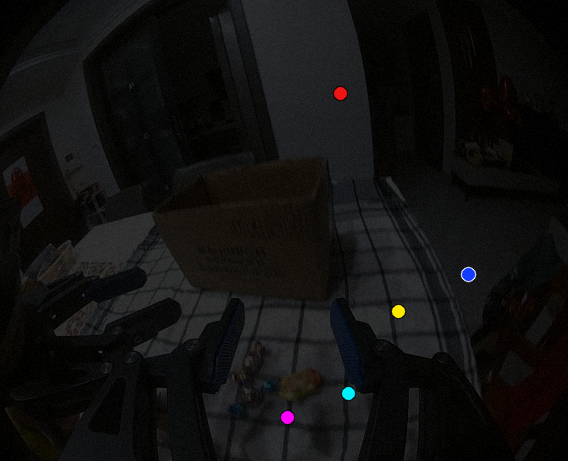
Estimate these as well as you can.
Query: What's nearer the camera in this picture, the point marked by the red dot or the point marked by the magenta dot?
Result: The point marked by the magenta dot.
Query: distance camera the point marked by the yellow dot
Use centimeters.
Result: 24.6 cm.
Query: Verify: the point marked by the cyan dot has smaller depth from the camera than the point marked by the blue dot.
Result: Yes.
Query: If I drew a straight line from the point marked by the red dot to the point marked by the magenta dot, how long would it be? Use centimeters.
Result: 135.7 cm.
